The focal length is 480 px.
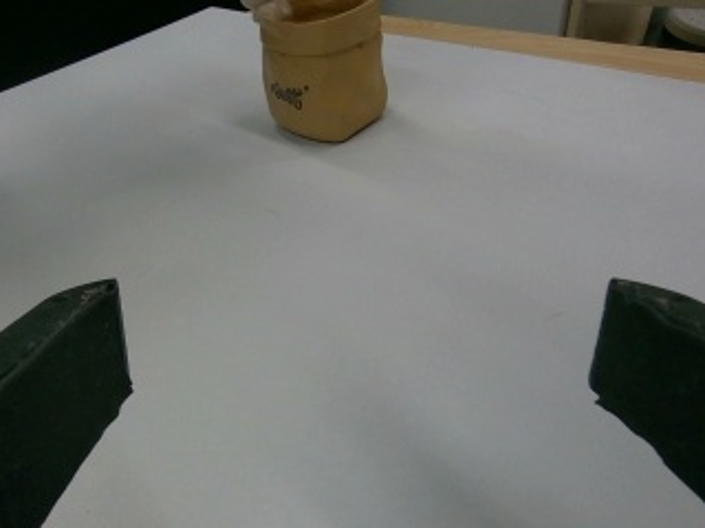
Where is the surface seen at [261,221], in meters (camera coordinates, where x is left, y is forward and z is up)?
(0.051, 0.262, 0.024)

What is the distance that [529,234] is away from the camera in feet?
0.749

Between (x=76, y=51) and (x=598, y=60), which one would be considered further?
(x=76, y=51)

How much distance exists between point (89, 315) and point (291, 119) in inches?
10.25

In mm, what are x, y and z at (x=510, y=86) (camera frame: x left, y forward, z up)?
(-110, 344, 125)

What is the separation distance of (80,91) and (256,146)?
0.267m

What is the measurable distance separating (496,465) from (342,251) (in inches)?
4.65

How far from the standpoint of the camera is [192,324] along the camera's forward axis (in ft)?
0.689

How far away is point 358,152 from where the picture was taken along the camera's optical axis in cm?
30.3

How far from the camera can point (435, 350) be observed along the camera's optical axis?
185 mm

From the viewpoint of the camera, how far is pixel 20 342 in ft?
0.206

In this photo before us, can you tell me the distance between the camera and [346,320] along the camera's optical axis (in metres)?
0.202

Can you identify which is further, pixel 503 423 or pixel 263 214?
pixel 263 214

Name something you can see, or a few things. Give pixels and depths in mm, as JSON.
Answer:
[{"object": "pouch", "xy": [322, 75], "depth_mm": 283}]

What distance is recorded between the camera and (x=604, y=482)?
145mm

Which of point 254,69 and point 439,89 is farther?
point 254,69

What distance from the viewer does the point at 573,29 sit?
1.305 metres
